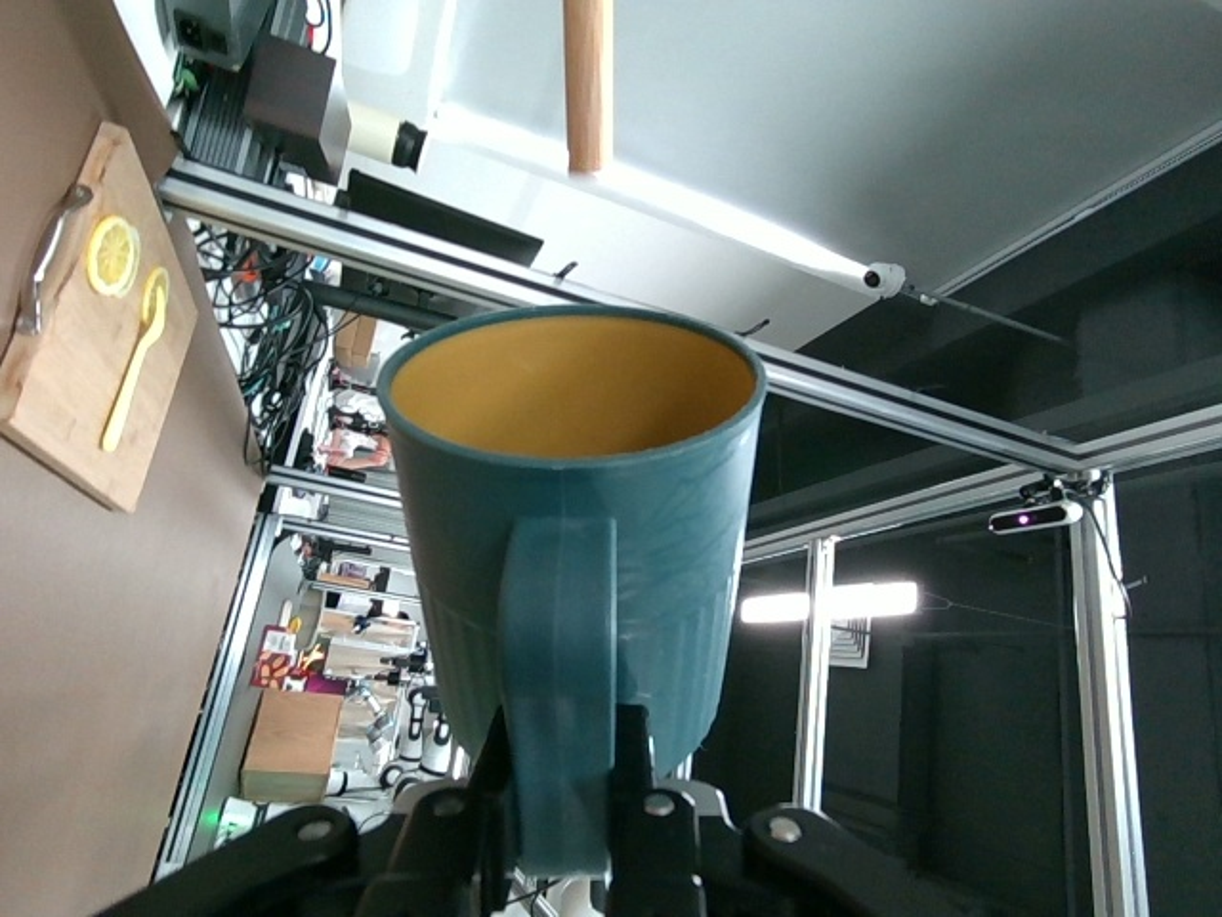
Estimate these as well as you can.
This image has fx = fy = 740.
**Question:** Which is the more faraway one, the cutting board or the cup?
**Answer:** the cutting board

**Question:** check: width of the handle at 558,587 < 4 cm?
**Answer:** yes

